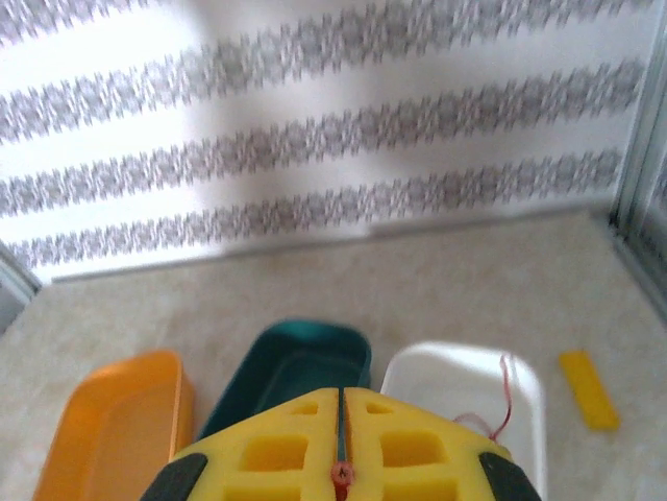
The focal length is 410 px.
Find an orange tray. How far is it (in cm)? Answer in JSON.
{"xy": [126, 422], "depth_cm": 57.1}
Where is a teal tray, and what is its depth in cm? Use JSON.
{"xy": [299, 357], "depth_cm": 58.6}
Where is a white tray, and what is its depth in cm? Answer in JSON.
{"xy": [452, 380], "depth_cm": 50.4}
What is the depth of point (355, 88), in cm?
60.0
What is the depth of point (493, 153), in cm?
64.7
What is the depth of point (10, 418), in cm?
63.2
